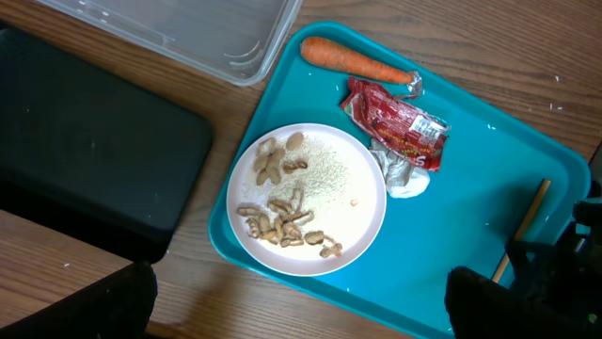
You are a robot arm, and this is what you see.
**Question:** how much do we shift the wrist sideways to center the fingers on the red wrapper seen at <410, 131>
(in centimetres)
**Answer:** Probably 12.5 centimetres right.

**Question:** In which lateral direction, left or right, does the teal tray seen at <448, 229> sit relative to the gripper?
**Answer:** Right.

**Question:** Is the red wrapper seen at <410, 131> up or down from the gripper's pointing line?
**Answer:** The gripper should go down.

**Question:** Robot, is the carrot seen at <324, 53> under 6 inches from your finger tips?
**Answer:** no

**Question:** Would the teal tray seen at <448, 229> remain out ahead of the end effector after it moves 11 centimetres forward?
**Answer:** yes

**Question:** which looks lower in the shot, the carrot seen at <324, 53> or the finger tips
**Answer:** The finger tips are lower in the shot.

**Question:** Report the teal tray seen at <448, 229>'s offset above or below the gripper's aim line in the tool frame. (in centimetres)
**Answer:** The gripper should go 17.0 centimetres down.

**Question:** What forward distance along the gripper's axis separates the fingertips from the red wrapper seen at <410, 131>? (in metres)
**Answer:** Approx. 0.263 metres.

